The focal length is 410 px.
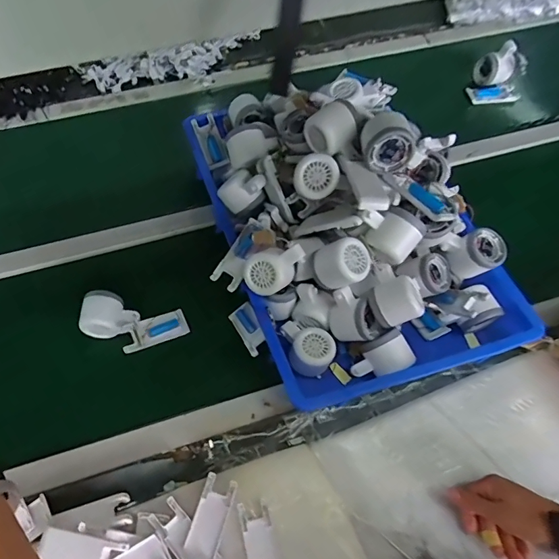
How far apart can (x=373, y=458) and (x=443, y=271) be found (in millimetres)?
280

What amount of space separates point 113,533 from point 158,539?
0.177ft

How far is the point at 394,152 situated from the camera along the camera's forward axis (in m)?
0.552

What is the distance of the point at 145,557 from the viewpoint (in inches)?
16.58

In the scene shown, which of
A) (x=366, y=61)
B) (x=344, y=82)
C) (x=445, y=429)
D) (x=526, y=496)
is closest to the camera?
(x=526, y=496)

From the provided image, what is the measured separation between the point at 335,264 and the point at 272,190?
166mm

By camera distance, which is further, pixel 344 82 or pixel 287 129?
pixel 344 82

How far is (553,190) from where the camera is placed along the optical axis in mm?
1160

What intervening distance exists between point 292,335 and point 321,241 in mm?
137

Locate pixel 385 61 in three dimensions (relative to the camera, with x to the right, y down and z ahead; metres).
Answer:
(0.241, -0.517, 1.112)

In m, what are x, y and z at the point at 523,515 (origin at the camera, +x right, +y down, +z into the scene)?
(0.269, 0.267, 0.481)

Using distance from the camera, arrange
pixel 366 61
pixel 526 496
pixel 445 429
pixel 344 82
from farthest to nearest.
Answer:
pixel 366 61 > pixel 344 82 > pixel 445 429 > pixel 526 496

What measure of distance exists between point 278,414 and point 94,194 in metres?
0.552

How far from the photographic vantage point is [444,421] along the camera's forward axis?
60.4 cm

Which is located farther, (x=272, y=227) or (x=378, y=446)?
(x=272, y=227)

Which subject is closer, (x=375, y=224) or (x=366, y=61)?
(x=375, y=224)

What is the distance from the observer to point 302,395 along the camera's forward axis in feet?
1.666

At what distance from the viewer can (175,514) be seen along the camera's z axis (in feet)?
1.502

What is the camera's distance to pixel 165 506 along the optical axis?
0.465m

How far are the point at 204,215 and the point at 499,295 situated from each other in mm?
457

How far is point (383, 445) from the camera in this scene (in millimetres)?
555

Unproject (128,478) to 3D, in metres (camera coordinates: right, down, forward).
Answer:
(-0.192, 0.254, 0.478)

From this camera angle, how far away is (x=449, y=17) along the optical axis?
106.6 cm
